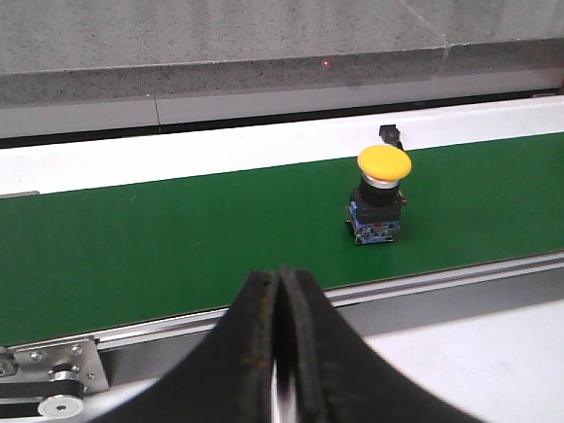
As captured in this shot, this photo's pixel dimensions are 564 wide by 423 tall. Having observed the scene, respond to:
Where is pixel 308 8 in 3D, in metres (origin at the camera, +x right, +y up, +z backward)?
(0.039, 0.294, -0.682)

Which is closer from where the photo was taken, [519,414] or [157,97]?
[519,414]

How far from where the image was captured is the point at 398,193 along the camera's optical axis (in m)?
0.36

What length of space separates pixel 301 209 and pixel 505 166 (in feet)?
0.68

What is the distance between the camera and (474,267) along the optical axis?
369mm

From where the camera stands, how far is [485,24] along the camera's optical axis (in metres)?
0.65

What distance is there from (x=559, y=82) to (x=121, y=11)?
2.079 ft

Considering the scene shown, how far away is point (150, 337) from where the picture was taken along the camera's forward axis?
0.33 metres

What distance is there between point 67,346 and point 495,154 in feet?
1.35

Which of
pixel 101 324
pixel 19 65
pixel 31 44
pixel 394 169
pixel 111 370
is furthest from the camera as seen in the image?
pixel 31 44

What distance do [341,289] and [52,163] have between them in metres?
0.39

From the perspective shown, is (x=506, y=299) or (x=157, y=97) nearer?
(x=506, y=299)

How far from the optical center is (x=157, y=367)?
0.38 meters

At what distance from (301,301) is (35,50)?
0.57 metres

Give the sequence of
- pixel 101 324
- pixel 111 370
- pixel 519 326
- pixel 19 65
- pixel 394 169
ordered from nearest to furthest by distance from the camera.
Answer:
1. pixel 101 324
2. pixel 394 169
3. pixel 111 370
4. pixel 519 326
5. pixel 19 65

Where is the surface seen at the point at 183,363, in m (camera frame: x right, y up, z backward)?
(-0.015, -0.024, -0.076)

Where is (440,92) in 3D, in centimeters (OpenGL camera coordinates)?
(22.0, 16.6, -66.4)

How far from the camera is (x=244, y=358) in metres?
0.08

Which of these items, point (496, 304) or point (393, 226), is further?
point (496, 304)

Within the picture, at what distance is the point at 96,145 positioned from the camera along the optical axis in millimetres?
582

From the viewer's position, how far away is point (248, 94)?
59.9 centimetres

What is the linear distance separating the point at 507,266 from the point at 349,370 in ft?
1.12

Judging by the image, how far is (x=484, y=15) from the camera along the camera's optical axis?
68.1cm
